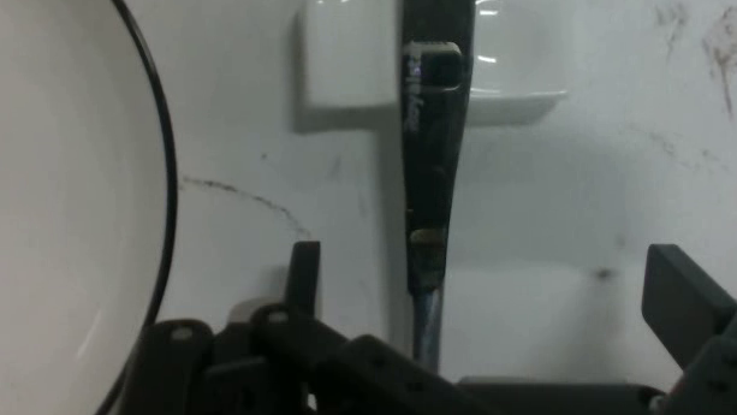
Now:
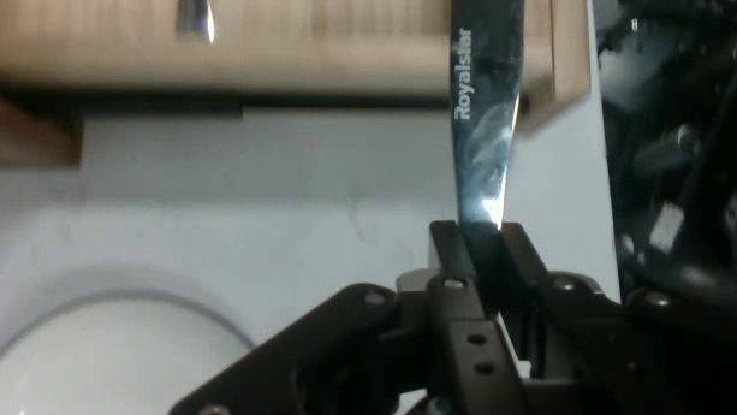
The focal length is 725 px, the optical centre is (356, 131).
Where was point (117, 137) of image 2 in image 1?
out of view
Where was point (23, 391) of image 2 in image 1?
out of view
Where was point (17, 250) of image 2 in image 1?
out of view
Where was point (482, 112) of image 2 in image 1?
moved
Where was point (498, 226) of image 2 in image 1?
moved
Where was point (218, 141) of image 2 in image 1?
out of view
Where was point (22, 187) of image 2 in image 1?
out of view
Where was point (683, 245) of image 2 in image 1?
out of view
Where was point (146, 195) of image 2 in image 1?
out of view
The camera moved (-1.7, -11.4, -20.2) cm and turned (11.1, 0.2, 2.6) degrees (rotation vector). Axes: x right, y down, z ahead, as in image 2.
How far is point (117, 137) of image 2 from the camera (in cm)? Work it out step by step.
Match in image 1: out of view, so can't triangulate
Depth ~ 42.9 cm
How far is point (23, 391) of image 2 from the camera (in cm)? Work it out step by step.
Match in image 1: out of view, so can't triangulate
Depth ~ 38.6 cm
